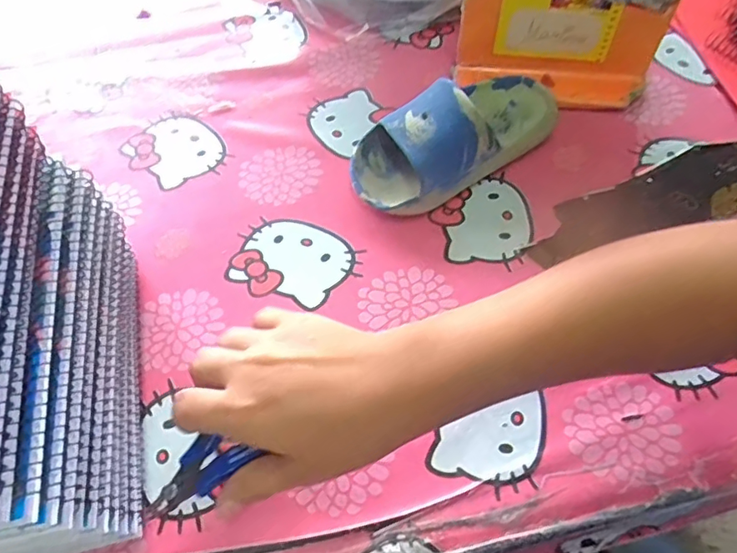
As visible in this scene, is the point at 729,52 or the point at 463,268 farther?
the point at 729,52

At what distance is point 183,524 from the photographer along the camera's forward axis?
1.022ft

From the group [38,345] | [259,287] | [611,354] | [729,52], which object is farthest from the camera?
[729,52]

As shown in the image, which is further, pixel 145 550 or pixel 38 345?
pixel 145 550

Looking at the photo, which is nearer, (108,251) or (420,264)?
(108,251)

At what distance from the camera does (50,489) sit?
22.6 centimetres

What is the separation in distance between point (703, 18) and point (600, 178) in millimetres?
233

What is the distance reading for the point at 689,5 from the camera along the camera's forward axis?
56.4cm

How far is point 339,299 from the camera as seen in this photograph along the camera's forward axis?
0.39 meters

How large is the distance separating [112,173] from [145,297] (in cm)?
13.1

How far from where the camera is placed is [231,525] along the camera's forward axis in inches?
12.24

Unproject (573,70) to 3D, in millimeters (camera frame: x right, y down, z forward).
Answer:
(173, -174, 466)

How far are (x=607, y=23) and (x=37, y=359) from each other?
45.5 centimetres

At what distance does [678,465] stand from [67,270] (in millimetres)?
353

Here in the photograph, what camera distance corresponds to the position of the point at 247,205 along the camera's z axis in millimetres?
433

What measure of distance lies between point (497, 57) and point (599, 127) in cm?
10.6

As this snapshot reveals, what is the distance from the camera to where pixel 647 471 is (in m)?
0.32

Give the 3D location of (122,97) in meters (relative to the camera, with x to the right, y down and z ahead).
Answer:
(-0.227, -0.165, 0.503)

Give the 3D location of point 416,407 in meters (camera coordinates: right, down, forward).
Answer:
(0.022, 0.060, 0.249)

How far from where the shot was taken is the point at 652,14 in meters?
0.43

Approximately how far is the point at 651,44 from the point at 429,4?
0.19 m

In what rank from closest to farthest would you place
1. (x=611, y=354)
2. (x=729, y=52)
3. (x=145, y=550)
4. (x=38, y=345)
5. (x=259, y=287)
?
(x=38, y=345)
(x=611, y=354)
(x=145, y=550)
(x=259, y=287)
(x=729, y=52)

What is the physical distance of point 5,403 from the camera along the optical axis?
8.49 inches
